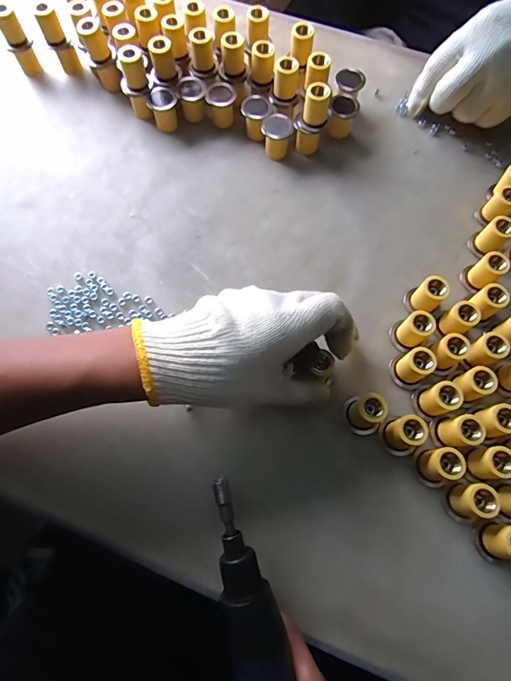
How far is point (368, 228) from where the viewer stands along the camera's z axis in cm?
38.9

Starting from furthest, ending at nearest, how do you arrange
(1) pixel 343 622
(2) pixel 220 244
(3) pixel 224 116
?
(3) pixel 224 116 → (2) pixel 220 244 → (1) pixel 343 622

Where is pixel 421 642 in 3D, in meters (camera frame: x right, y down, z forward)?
(0.112, 0.203, 0.270)

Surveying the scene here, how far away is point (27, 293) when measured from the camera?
35.3 cm

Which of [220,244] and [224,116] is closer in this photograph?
[220,244]

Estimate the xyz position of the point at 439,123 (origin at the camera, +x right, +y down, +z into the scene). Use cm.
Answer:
(19.6, -23.1, 42.7)

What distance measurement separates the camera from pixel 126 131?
1.405 feet

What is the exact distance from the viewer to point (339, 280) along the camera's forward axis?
1.212ft

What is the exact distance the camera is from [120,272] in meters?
0.364

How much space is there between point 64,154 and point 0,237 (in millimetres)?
113

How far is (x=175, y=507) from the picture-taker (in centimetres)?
29.8

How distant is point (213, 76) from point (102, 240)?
210mm

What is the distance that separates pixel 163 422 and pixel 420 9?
0.755m

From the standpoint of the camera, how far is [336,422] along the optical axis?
32.8 cm

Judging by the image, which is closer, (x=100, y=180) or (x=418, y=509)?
(x=418, y=509)

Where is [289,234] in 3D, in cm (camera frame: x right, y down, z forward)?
(3.3, -10.1, 38.1)

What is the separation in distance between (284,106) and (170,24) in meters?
0.134

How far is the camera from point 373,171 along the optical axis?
411 mm

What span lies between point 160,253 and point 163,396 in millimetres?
171

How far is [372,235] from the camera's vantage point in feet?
1.268

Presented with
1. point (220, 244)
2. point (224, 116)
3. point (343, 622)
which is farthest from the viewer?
point (224, 116)

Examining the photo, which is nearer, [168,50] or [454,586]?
[454,586]

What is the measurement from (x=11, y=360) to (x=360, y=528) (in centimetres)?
26.7
